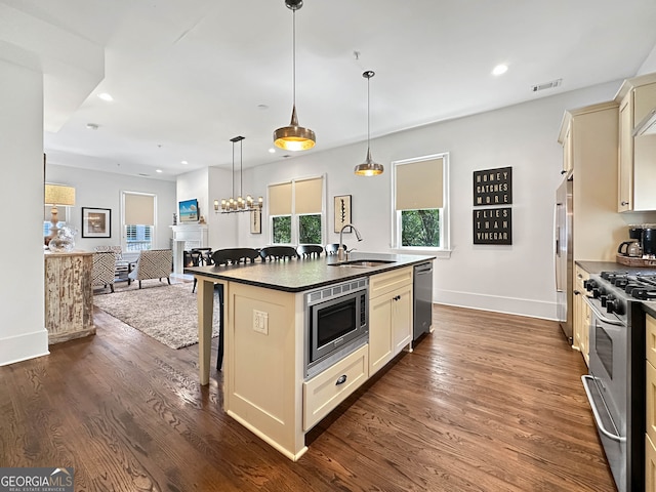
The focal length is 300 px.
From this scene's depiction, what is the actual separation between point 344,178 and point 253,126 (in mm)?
2076

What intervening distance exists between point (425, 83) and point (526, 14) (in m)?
1.28

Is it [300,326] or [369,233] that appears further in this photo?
[369,233]

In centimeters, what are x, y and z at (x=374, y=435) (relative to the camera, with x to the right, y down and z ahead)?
(28, 113, 179)

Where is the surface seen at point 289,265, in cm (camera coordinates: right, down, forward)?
(-34, 18, 263)

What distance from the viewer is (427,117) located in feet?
15.6

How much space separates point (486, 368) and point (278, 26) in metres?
3.54

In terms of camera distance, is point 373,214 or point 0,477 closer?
point 0,477

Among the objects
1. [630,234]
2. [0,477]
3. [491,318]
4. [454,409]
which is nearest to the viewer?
[0,477]

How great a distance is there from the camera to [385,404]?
2.12 m

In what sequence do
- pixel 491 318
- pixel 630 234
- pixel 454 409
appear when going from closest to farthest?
1. pixel 454 409
2. pixel 630 234
3. pixel 491 318

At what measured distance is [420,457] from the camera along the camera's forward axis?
5.25 feet

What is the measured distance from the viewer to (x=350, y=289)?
2.01 meters

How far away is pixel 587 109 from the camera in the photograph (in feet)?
9.43

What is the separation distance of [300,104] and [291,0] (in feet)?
6.45

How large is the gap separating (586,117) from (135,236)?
10.5 m

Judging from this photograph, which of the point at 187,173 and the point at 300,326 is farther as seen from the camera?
the point at 187,173

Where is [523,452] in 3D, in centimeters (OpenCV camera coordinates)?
(106, 112, 163)

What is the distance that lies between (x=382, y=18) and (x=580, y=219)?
8.66 feet

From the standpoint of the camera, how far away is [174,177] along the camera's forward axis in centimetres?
957

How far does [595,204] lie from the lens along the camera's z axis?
2.87m

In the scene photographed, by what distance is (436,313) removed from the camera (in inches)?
177

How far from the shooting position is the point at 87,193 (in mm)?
8070
